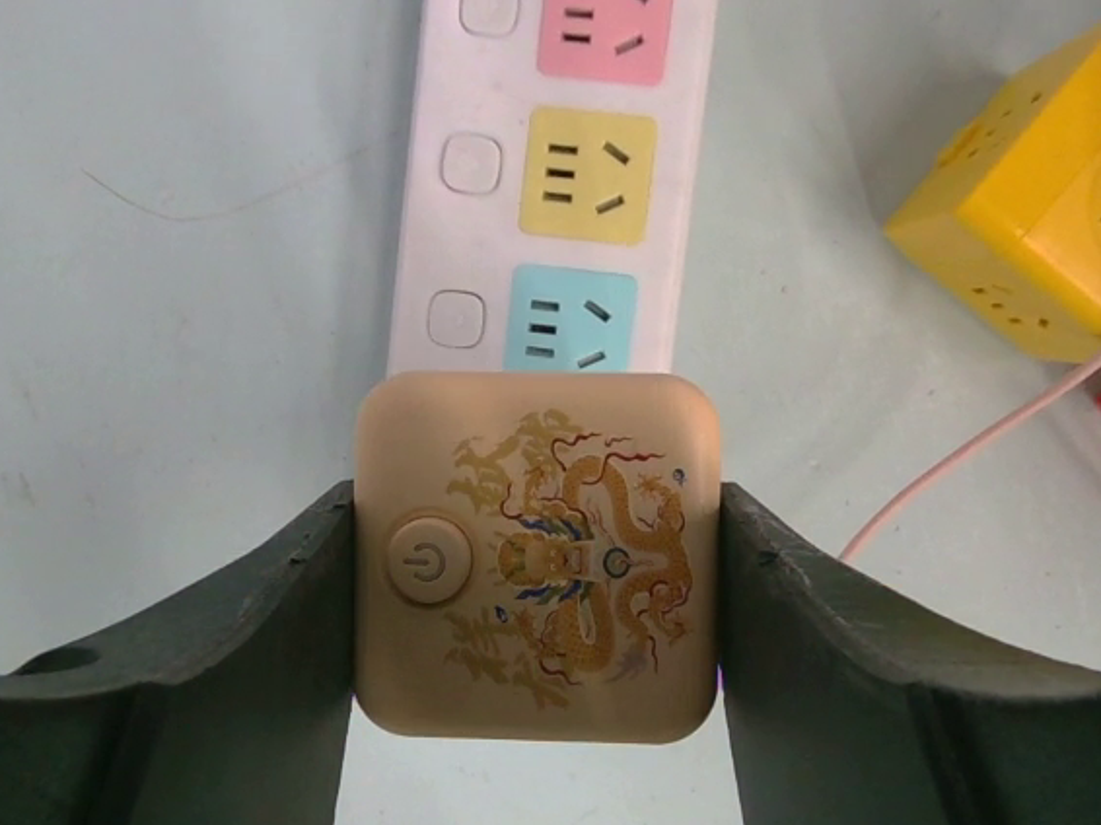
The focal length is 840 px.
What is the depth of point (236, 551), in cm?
27.4
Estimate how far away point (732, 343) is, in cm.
25.5
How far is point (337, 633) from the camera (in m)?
0.121
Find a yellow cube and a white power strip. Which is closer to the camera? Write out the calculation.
Yellow cube: at (1055, 216), depth: about 18.8 cm
White power strip: at (568, 18), depth: about 22.0 cm
Compare the depths: 18.8 < 22.0
Closer: yellow cube
